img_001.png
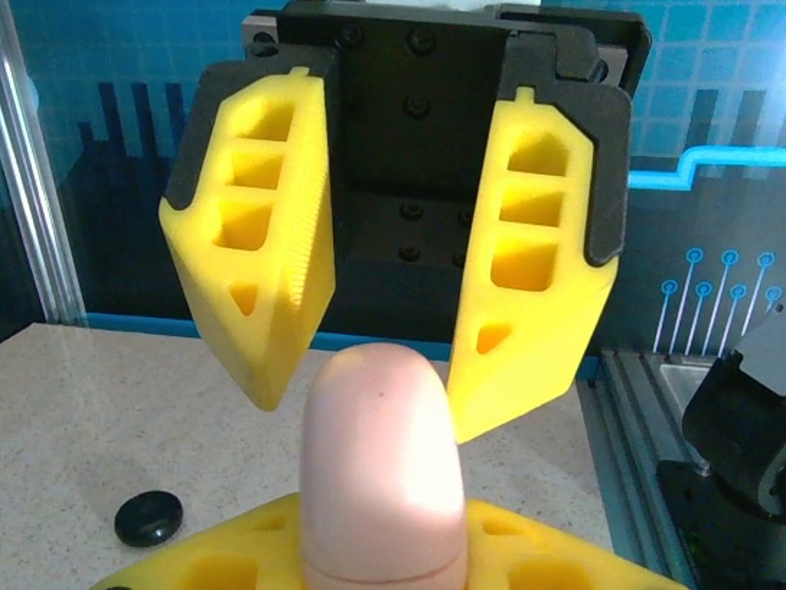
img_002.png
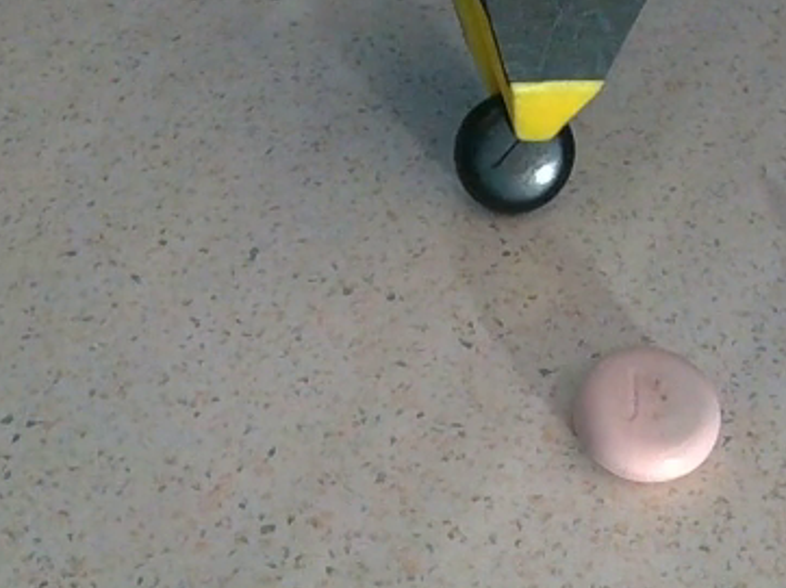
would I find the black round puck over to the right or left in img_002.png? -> right
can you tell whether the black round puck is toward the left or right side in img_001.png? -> left
